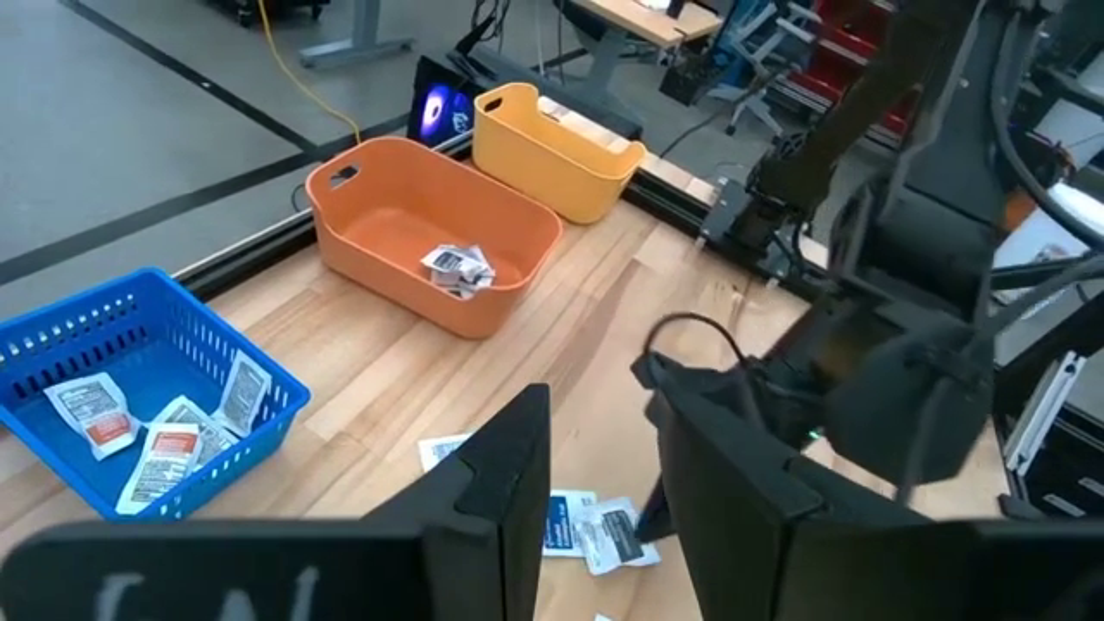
Would panning the wrist camera slightly right bring the small white packet at (87, 399) nearer the image centre? Return JSON. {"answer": "no"}
If a camera held a short fixed distance away must tile images to capture a whole object, which of the orange bin at (404, 200) or the small white packet at (87, 399) would need more tiles? Return JSON. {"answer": "the orange bin"}
Relative to the small white packet at (87, 399), is the camera's pointing error a leftward one? Return JSON. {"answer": "no"}
